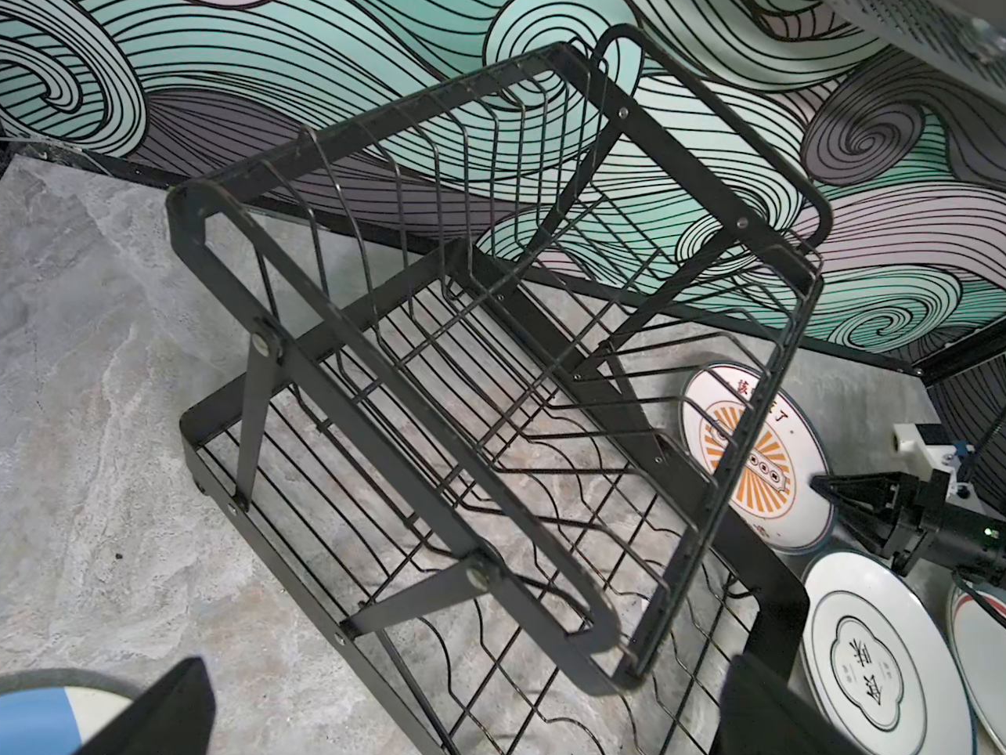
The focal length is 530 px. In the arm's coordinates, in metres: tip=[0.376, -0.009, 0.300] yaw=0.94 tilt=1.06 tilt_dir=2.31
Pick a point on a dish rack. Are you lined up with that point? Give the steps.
Dish rack: pixel (578, 583)
Going straight down, the gripper lands at: (312, 708)
Error right in the picture ≈ 0.036 m
Error up in the picture ≈ 0.020 m
Picture right, in the arm's axes = (cos(yaw), sin(yaw)) = (cos(0.94), sin(0.94)) = (0.590, 0.808)
Picture up, in the arm's axes = (-sin(yaw), cos(yaw)) = (-0.808, 0.590)
Move = error right * picture right + error up * picture up = 0.036 * (0.590, 0.808) + 0.020 * (-0.808, 0.590) = (0.005, 0.041) m
New position = tip + move = (0.376, -0.009) + (0.005, 0.041) = (0.381, 0.032) m
Length of the move = sqrt(0.005^2 + 0.041^2) = 0.041 m
Lined up (within 0.02 m)? 0.041 >= 0.02, so no
